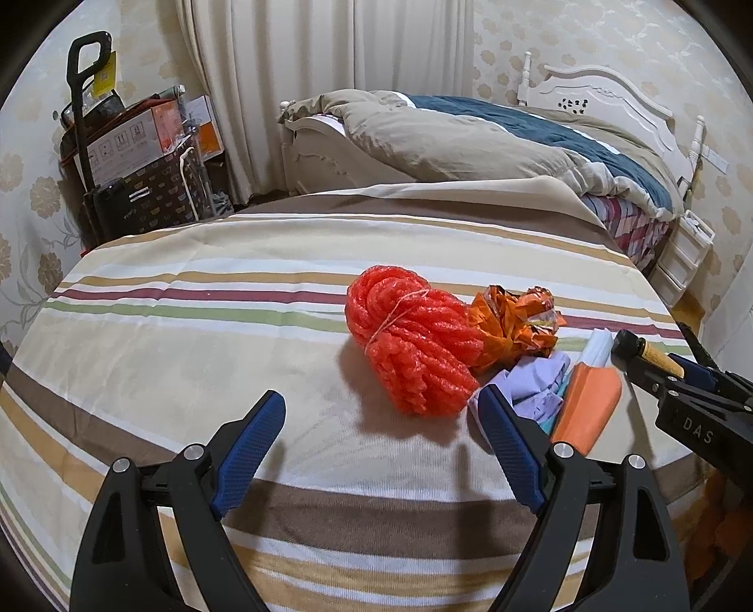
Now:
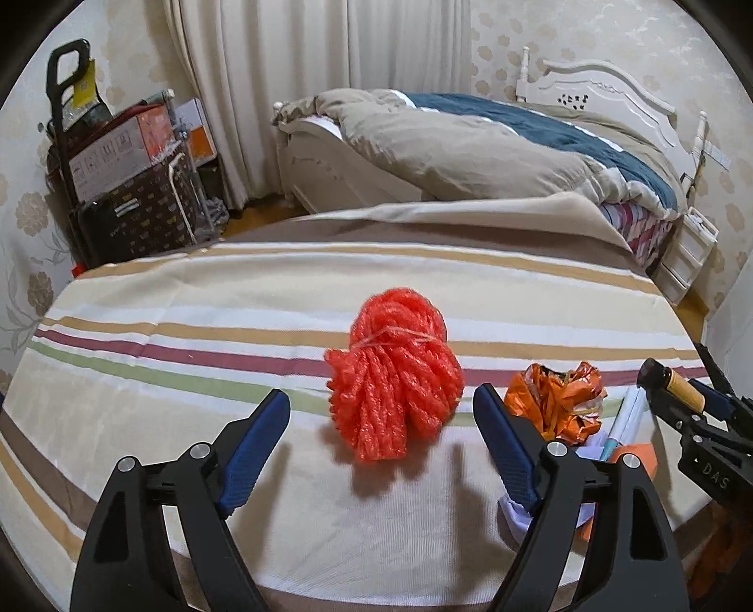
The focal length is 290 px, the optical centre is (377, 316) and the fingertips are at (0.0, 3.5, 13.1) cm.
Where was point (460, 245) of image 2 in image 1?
[443, 217]
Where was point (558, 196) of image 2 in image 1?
[534, 178]
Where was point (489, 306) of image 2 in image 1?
[464, 260]
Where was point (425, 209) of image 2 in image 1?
[413, 188]
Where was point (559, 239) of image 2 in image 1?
[533, 215]
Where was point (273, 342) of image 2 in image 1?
[281, 281]
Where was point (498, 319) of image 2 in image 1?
[472, 269]
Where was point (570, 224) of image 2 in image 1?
[543, 202]
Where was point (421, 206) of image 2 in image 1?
[410, 186]
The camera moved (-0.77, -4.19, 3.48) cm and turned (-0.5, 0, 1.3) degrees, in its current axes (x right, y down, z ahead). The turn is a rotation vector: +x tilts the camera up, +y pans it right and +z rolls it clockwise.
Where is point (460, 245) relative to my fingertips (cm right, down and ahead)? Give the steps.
Same point in image 1: (443, 217)
Lens distortion: too large to triangulate
Estimated depth ≈ 23.0 cm
Right of the camera ≈ 6.9 cm
Down from the camera ≈ -5.9 cm
From the fingertips = (right, down, depth) − fingertips = (6.9, -5.9, 23.0) − (0.0, 3.5, 13.1) = (6.9, -9.4, 9.9) cm
Between the fingers? no
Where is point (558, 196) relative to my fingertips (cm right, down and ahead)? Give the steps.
Same point in image 1: (534, 178)
Lens distortion: too large to triangulate
Estimated depth ≈ 22.3 cm
Right of the camera ≈ 17.5 cm
Down from the camera ≈ -11.7 cm
From the fingertips = (right, down, depth) − fingertips = (17.5, -11.7, 22.3) − (0.0, 3.5, 13.1) = (17.5, -15.2, 9.2) cm
Between the fingers? no
